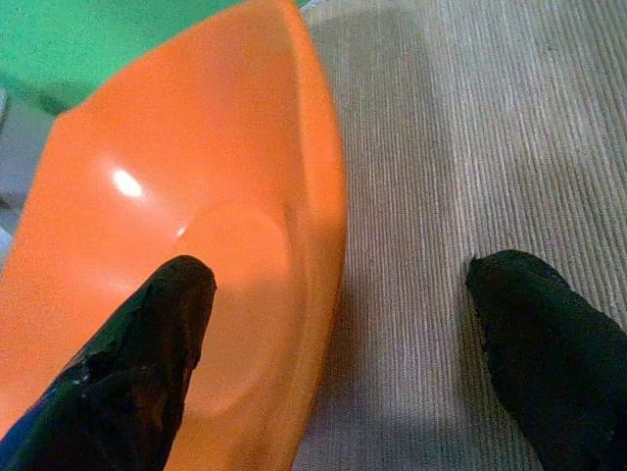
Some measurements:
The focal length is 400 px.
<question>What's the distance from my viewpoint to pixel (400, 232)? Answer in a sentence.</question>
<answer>Pixel (400, 232) has a depth from the camera of 12.7 cm.</answer>
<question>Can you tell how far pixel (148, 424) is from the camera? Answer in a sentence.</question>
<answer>The range from the camera to pixel (148, 424) is 6.7 cm.</answer>
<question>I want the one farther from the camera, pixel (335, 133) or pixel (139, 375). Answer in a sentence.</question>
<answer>Of the pair pixel (335, 133) and pixel (139, 375), the one farther out is pixel (335, 133).</answer>
